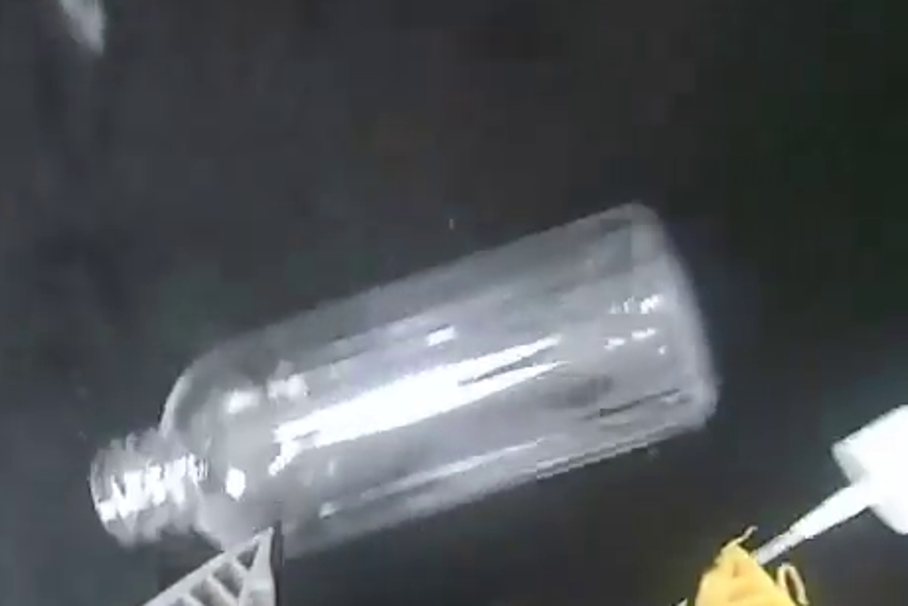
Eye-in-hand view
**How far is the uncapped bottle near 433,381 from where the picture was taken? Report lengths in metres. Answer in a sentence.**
The uncapped bottle near 433,381 sits 0.188 m from the camera.

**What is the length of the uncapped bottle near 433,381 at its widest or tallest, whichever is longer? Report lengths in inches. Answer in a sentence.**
The real-world length of the uncapped bottle near 433,381 comes to approximately 5.4 in.

